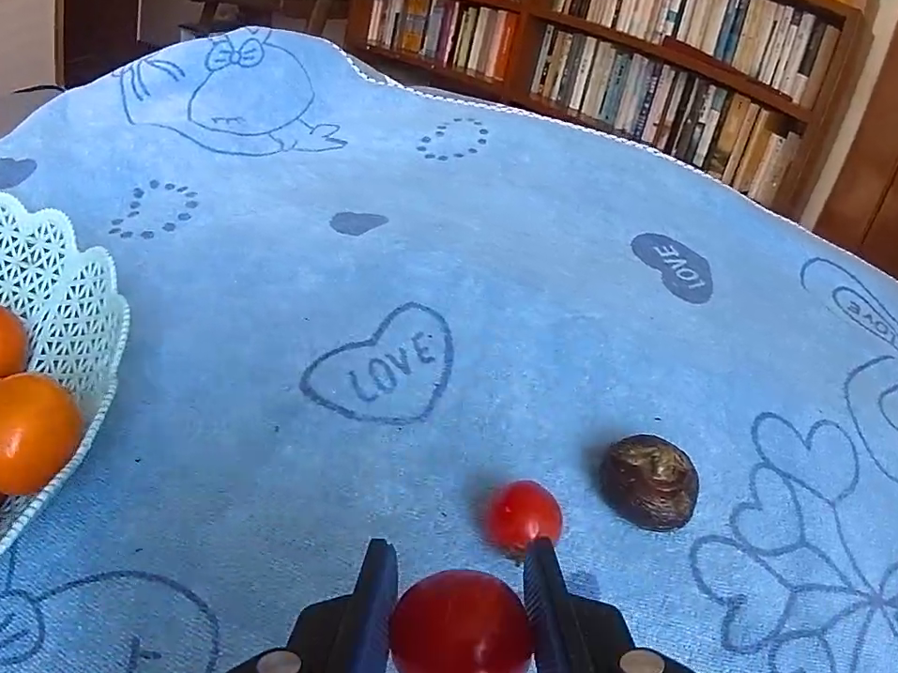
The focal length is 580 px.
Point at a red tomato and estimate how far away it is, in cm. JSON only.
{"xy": [461, 639], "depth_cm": 10.0}
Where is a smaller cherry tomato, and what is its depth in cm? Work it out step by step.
Location: (524, 514)
Opposite edges: (485, 536), (555, 499)
Apparent span = sqrt((555 - 485)**2 + (536 - 499)**2) = 79 px
Actual span ~ 2.6 cm
Depth = focal length * actual span / apparent span = 580 * 2.6 / 79 = 19.1 cm
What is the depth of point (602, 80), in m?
1.270
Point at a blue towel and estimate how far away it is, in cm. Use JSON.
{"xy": [559, 212], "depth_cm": 38.8}
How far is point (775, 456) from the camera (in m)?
0.254
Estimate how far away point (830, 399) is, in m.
0.297
